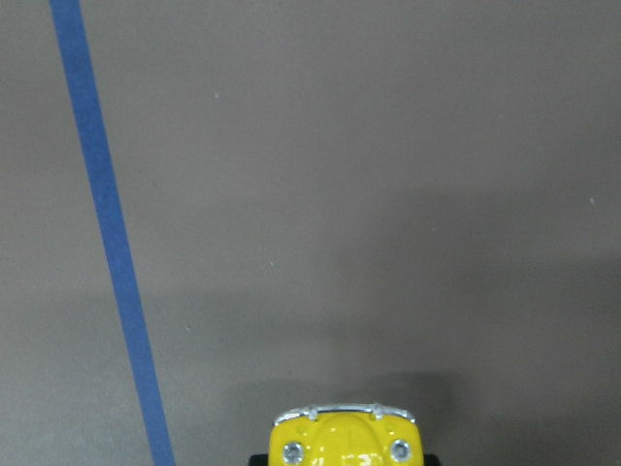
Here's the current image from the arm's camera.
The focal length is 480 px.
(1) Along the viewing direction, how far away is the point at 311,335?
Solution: About 201mm.
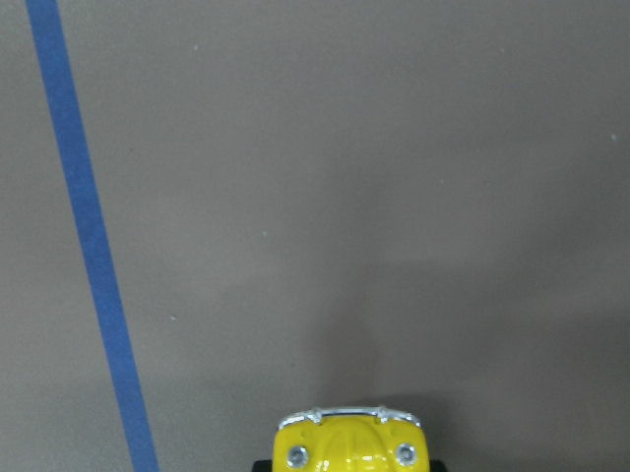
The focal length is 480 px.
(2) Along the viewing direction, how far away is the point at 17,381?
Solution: About 189mm.
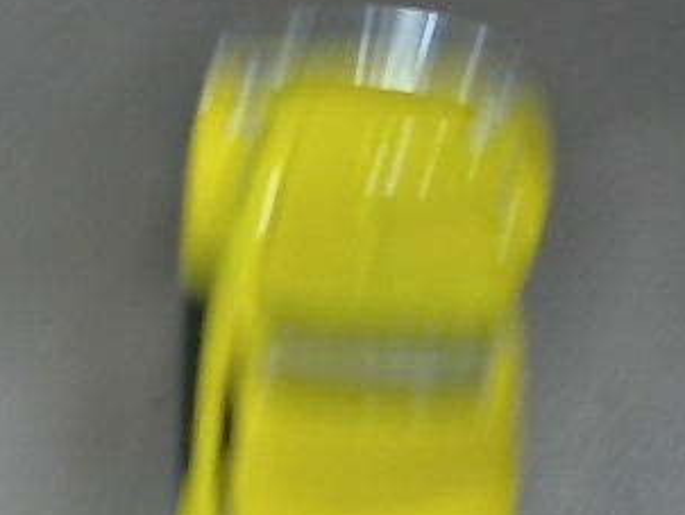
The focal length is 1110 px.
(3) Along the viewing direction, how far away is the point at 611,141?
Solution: About 171mm.
